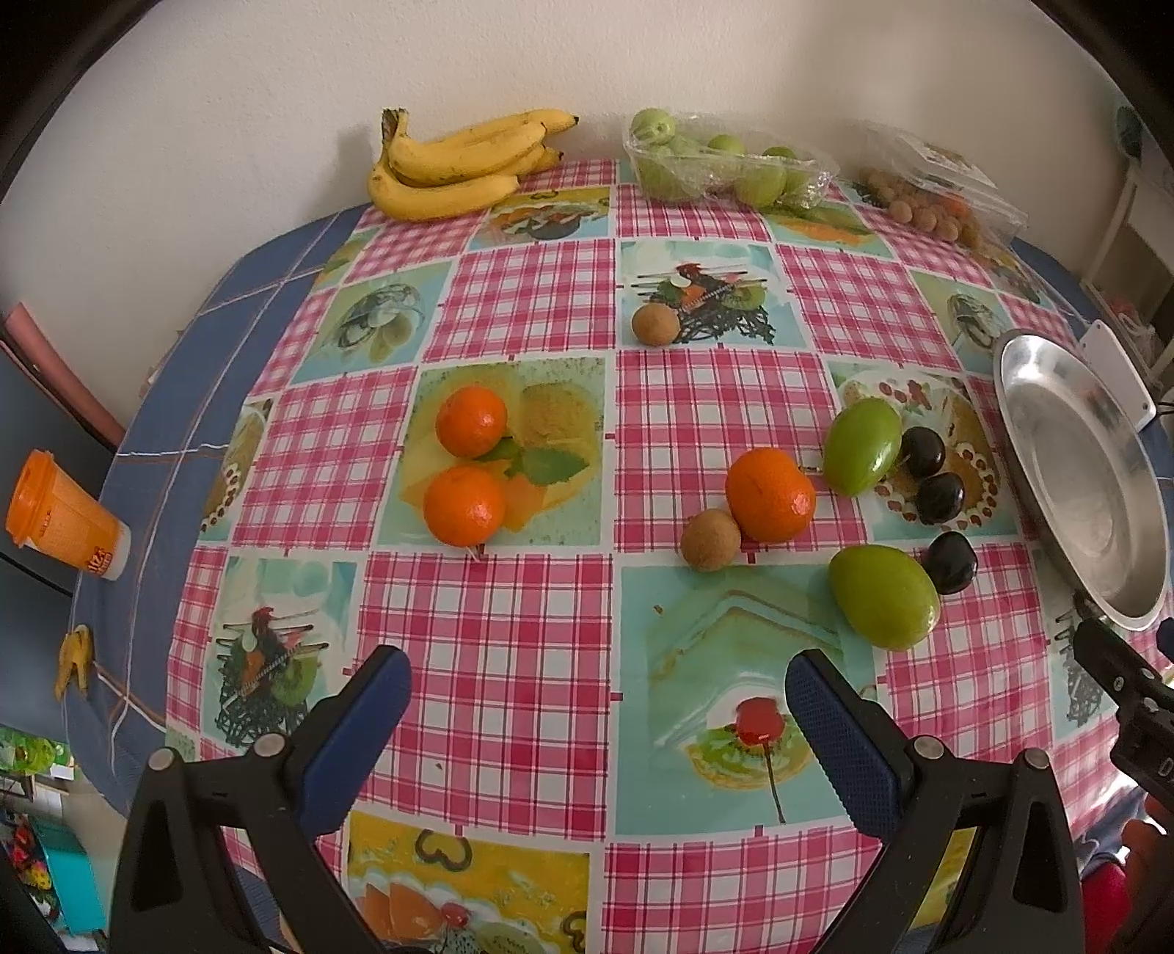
[request] will need to grip the small brown fruit at (711,541), how wide is it
(Unit: inches) Round it. Write numbers in words.
[reply] one inch
[request] Depth to the green mango at (882,588), please. (Unit: inches) Round it. Write numbers in words.
[reply] six inches
